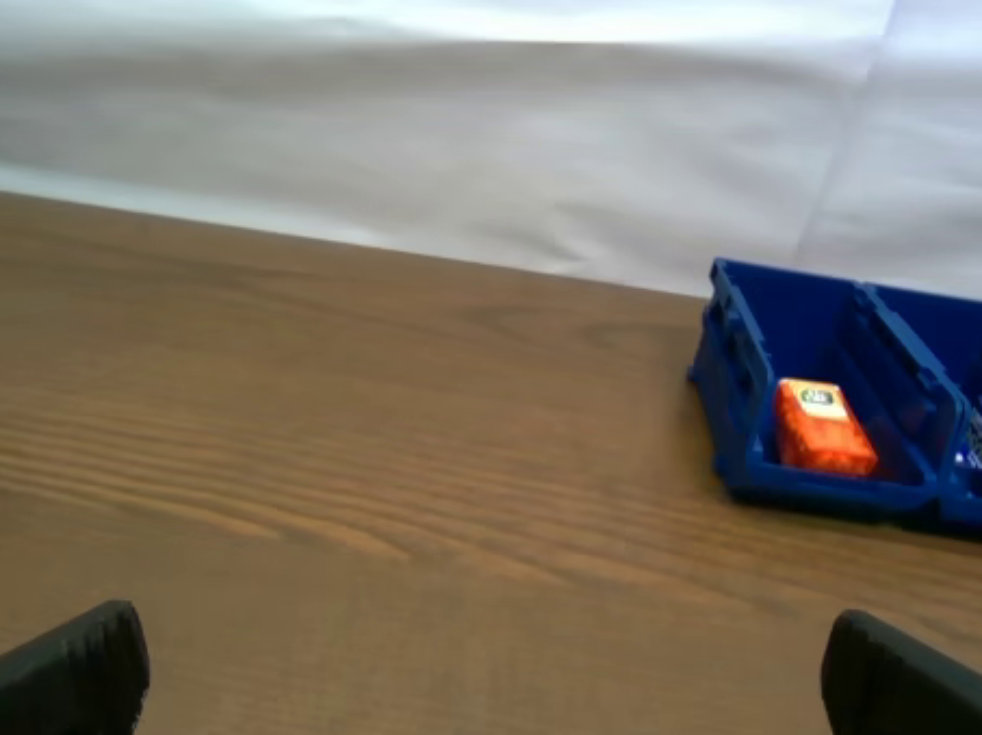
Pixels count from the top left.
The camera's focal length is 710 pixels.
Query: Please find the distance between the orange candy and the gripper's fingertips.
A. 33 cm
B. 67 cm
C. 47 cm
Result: A
